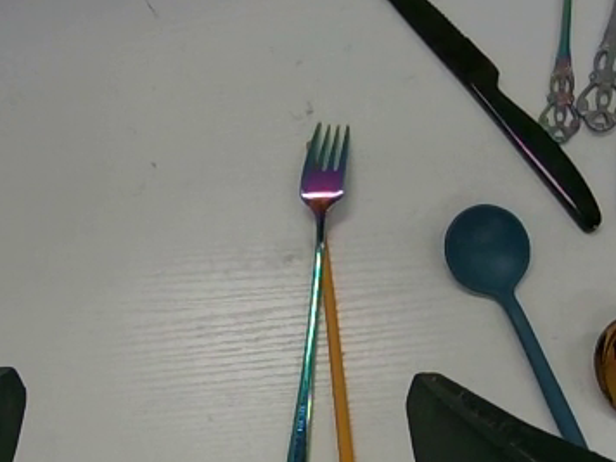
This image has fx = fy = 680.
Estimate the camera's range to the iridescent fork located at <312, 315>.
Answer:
About 13.7 inches
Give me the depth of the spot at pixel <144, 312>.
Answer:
About 14.2 inches
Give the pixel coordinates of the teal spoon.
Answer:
<492, 255>
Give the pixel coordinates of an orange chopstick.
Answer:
<336, 376>
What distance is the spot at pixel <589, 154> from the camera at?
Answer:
About 14.7 inches
